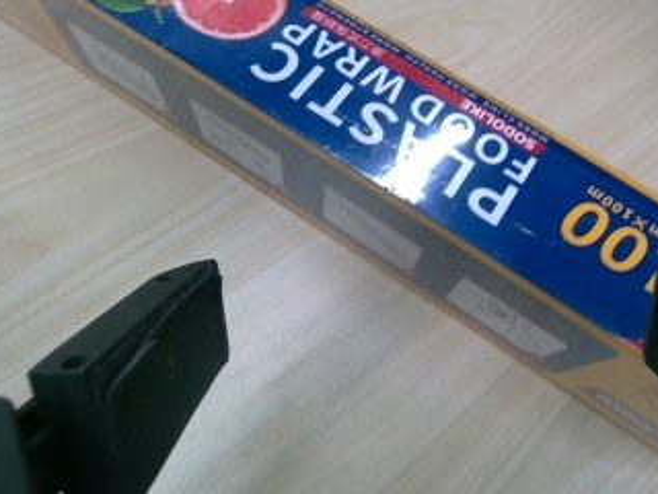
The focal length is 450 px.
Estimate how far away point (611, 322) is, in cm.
11.6
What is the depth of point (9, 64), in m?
0.177
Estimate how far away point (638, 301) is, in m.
0.119
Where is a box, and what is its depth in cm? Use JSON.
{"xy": [492, 215], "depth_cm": 12.2}
